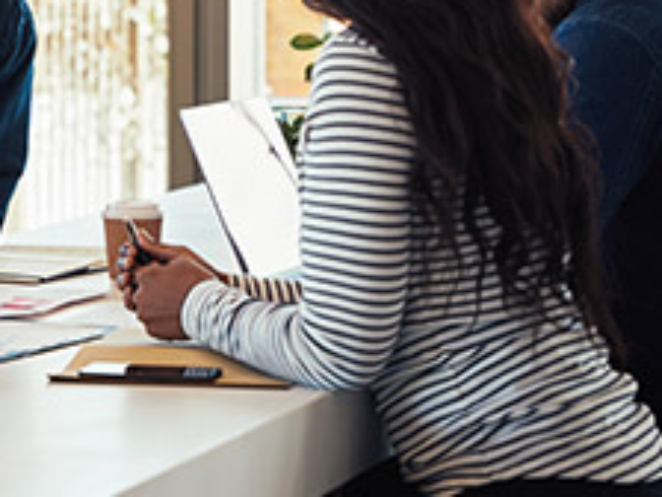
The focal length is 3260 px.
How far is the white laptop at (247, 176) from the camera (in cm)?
426.3
